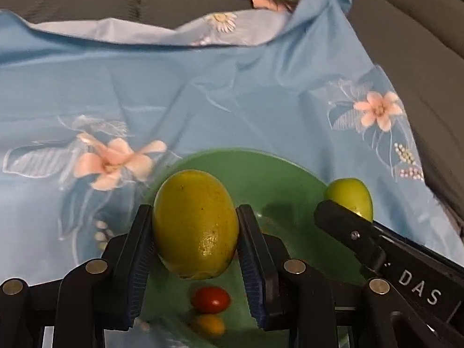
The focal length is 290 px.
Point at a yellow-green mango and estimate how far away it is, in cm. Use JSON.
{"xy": [195, 223], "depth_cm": 9.8}
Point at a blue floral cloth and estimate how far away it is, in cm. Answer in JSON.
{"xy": [12, 108], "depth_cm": 34.1}
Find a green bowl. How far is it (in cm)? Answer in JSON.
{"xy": [288, 178], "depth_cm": 28.6}
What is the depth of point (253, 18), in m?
0.564
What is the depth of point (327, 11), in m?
0.607
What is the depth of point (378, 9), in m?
0.671
